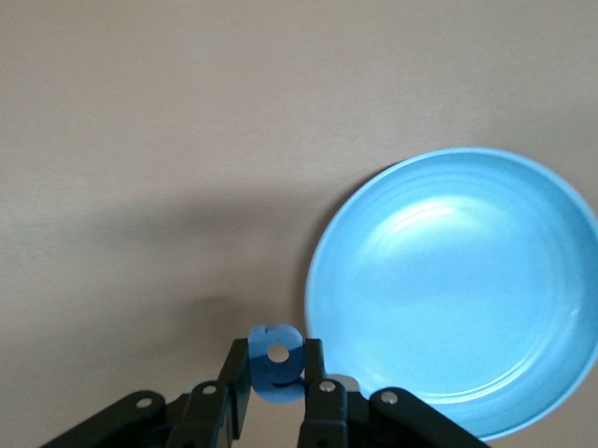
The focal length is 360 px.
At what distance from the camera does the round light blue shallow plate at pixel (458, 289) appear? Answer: Approx. 25.1 cm.
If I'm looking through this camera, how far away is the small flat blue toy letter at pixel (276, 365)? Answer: Approx. 14.9 cm.
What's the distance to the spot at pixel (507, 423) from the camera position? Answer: Approx. 24.3 cm.
